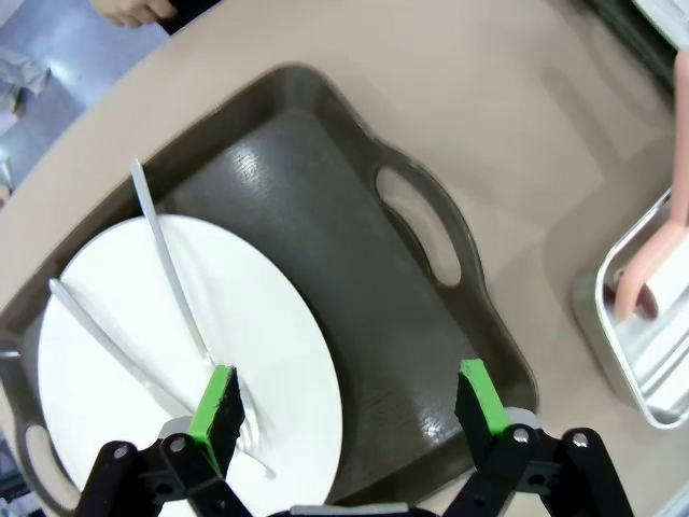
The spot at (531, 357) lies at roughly 0.236 m from the camera.
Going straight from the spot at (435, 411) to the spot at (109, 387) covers 0.238 m.
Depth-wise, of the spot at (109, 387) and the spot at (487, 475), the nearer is the spot at (487, 475).
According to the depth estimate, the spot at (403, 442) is 0.236 m from the camera.
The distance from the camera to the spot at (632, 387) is 0.173 m.
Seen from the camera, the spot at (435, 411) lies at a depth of 0.236 m.
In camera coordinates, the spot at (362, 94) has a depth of 0.268 m.
